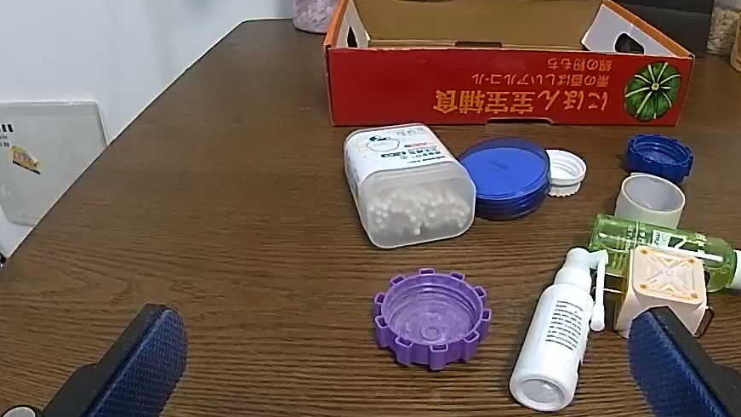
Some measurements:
Pushing the small white cap near (567,170) in a straight line until it touches the purple toothed cap near (430,316): which way does the small white cap near (567,170) travel in the camera's view, left or right?
(A) left
(B) right
Answer: A
Would the camera flash's light be weaker by the time it reached the small white cap near (567,170) than at the purple toothed cap near (430,316)?
(A) no
(B) yes
Answer: B
If a zoomed-in crop is centered on the purple toothed cap near (430,316) and I want it on the small white cap near (567,170) instead, which way do I slide the crop, left or right?
(A) right
(B) left
Answer: A
If you set aside whichever of the small white cap near (567,170) and the purple toothed cap near (430,316) is farther from the camera, is the small white cap near (567,170) what remains?
(A) no
(B) yes
Answer: A
The blue round lid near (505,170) should sit in the middle of the final image. Adding canvas is not allowed, only trimming: which side, right or left?
(A) left
(B) right
Answer: A
